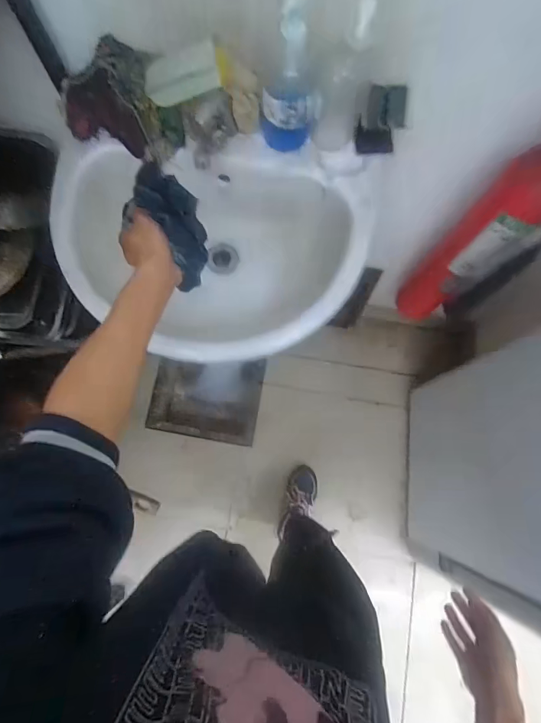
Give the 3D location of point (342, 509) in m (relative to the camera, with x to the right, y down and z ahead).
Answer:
(0.243, 0.506, 1.335)

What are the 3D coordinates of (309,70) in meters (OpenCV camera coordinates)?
(0.050, -0.373, 0.536)

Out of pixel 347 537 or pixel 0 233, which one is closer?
pixel 0 233

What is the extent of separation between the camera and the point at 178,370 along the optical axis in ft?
5.013

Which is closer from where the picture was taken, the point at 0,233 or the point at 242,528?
the point at 0,233

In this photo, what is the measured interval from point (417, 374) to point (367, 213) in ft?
2.806

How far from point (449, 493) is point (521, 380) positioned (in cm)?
34.4

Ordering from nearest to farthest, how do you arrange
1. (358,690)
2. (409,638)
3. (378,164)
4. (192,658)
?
1. (192,658)
2. (358,690)
3. (378,164)
4. (409,638)

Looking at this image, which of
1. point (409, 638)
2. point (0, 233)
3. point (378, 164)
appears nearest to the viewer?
point (378, 164)

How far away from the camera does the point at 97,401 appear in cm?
29.8

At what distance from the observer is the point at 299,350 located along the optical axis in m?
1.383

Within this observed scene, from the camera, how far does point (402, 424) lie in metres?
1.350

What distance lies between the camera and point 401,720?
1.120 metres

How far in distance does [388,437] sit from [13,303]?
1.135 meters

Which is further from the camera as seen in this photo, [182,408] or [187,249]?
[182,408]

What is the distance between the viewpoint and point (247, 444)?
1.342 m

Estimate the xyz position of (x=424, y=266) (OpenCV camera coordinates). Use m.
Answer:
(0.357, -0.217, 0.944)

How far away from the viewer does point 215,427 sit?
1579 millimetres

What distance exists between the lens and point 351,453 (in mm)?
1368

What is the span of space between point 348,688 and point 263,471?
94.0cm

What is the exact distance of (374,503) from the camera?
131.5 cm

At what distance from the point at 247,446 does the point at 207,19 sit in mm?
1076

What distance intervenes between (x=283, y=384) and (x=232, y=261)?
2.140 feet
